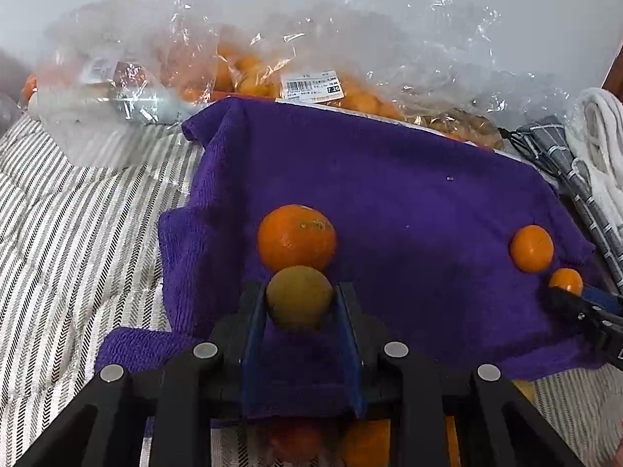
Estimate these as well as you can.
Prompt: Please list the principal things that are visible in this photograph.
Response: The photograph shows a purple cloth, several round orange and brownish fruits, clear plastic bags holding orange items, a striped fabric, and black robotic grippers.

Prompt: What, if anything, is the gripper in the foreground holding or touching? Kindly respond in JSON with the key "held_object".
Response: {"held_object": "round brownish-yellow fruit"}

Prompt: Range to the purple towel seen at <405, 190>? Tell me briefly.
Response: The purple towel seen at <405, 190> sits about 24.3 cm away.

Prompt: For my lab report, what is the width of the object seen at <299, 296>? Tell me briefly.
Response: It measures about 2.3 cm.

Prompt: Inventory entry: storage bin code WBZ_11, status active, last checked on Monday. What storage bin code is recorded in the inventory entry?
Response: The recorded storage bin code is WBZ_11.

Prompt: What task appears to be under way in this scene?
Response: The robot appears to be picking up and moving round fruits in an area lined with purple cloth.

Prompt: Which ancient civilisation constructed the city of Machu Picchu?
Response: The Inca civilisation

